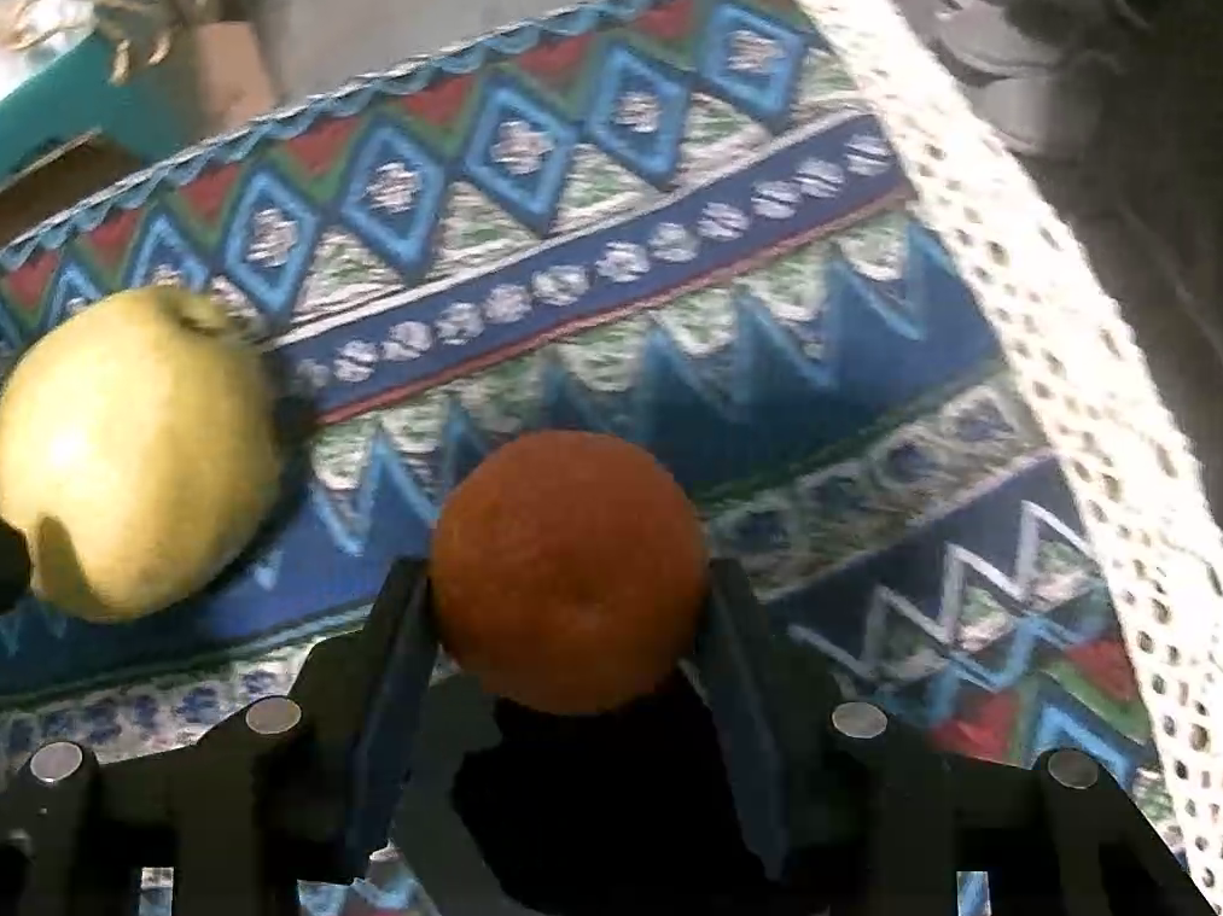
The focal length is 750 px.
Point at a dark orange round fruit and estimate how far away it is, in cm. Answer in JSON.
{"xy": [566, 561], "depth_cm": 10.1}
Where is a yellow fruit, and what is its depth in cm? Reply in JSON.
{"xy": [137, 458], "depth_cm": 13.1}
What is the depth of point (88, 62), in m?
0.313
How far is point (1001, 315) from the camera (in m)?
0.153
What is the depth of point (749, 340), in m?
0.175
